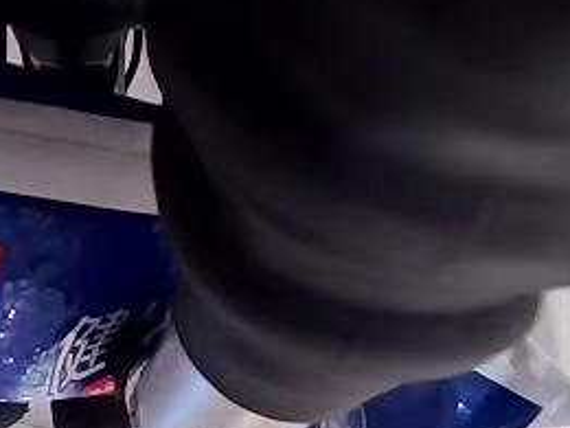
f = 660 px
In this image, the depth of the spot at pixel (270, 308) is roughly 7.3 cm.
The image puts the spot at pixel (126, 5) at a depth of 8.2 cm.
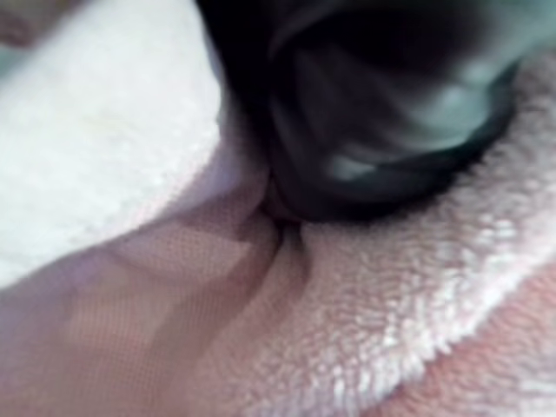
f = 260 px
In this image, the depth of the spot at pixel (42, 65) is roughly 7.2 cm.
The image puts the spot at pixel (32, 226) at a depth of 8.4 cm.
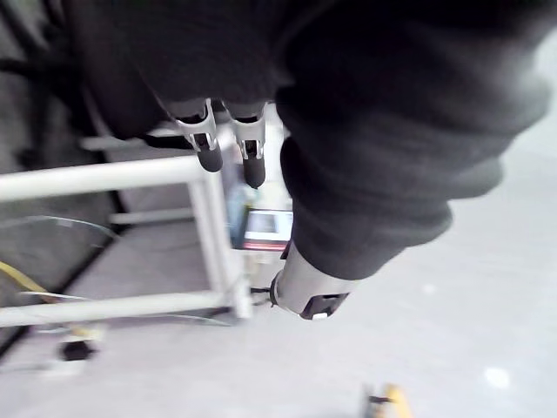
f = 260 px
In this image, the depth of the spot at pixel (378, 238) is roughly 13.8 cm.
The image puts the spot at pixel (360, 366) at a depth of 63.0 cm.
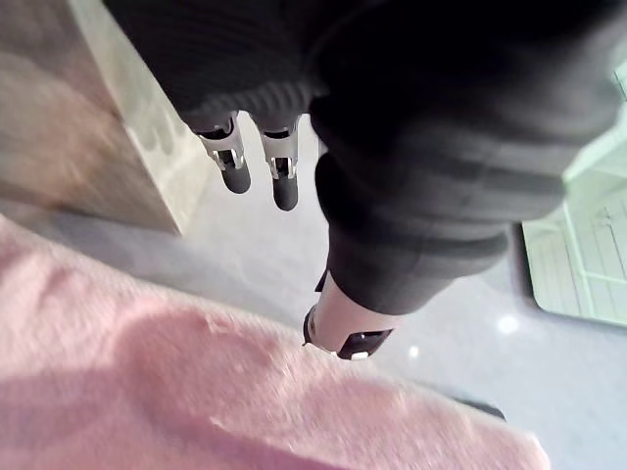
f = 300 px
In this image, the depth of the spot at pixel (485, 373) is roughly 22.6 cm.
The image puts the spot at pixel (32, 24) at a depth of 11.4 cm.
